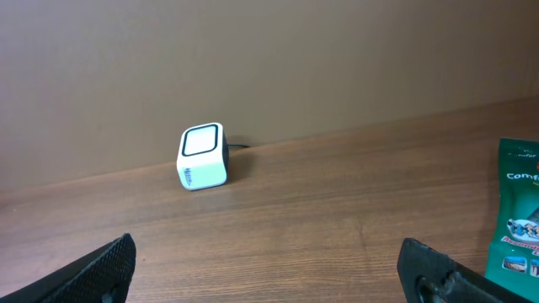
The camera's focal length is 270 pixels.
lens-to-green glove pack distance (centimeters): 25.5
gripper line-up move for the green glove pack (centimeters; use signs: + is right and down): (+23.2, +12.1)
